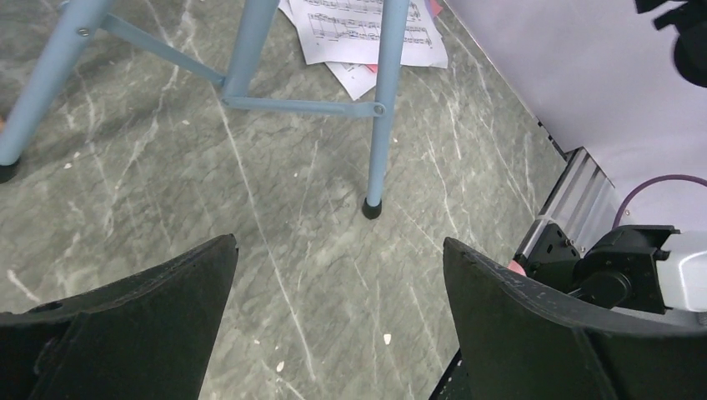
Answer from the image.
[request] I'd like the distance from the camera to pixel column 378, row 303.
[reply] 355 mm
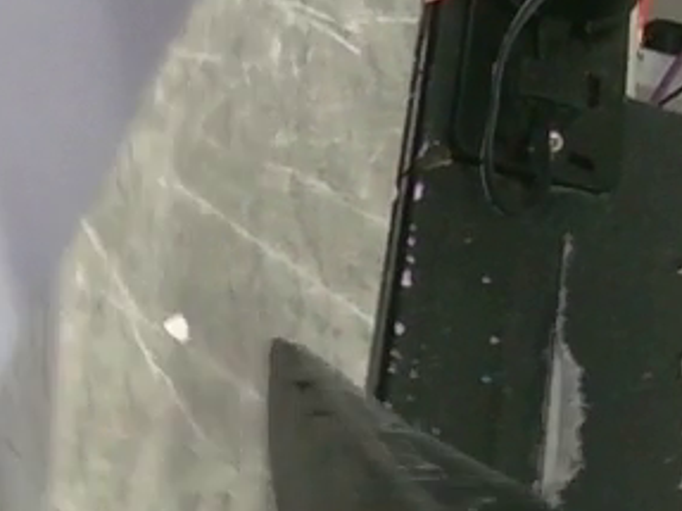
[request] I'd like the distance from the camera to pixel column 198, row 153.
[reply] 406 mm
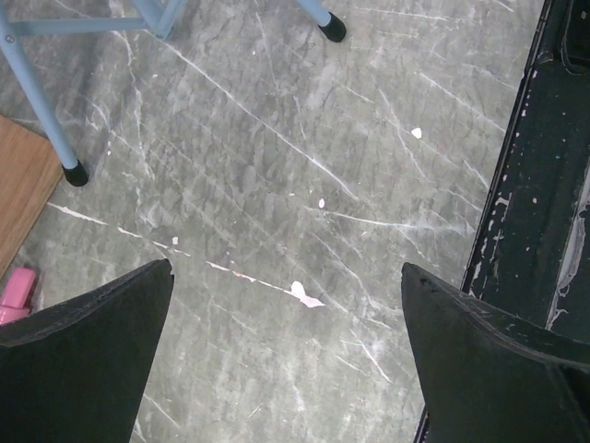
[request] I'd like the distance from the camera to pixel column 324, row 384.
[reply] 331 mm
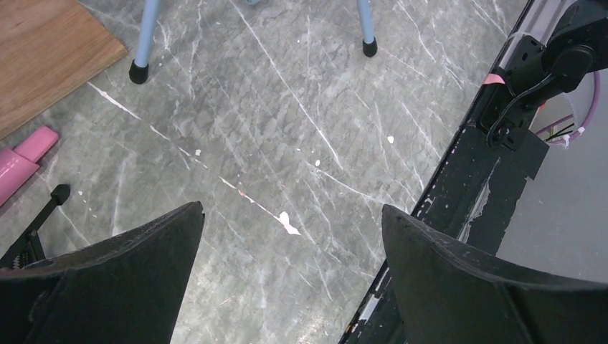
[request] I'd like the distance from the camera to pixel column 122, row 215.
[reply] 330 mm
